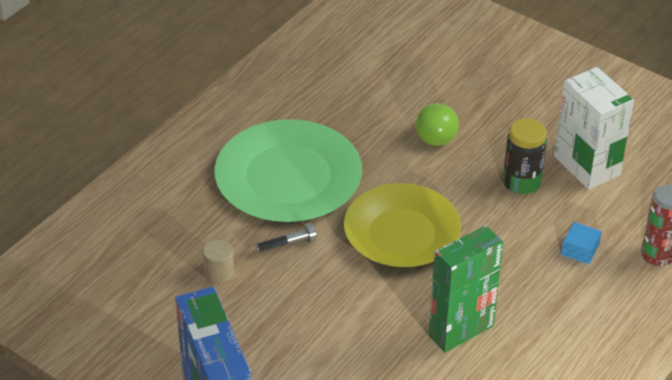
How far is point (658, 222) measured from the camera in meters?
2.425

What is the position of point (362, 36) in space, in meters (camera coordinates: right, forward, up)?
(0.048, 2.893, 0.279)

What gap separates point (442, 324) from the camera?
7.650 ft

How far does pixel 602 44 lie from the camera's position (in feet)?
13.024

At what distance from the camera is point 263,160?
104.45 inches

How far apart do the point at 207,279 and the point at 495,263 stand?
46.2 cm

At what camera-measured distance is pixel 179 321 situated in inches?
86.71

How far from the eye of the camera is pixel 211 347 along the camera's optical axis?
6.962 ft

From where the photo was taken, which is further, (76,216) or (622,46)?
(622,46)

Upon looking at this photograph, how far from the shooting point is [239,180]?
2612mm

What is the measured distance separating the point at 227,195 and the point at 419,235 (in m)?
0.318

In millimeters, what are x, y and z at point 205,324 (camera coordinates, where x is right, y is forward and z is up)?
(-175, 2149, -182)

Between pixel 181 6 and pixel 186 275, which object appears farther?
pixel 181 6

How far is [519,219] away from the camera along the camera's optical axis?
100.93 inches

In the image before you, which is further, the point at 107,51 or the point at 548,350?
the point at 107,51

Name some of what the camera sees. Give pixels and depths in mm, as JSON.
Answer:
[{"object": "jar", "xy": [525, 156], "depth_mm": 2538}]

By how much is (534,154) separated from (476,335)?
328mm

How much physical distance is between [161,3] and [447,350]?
1.953 metres
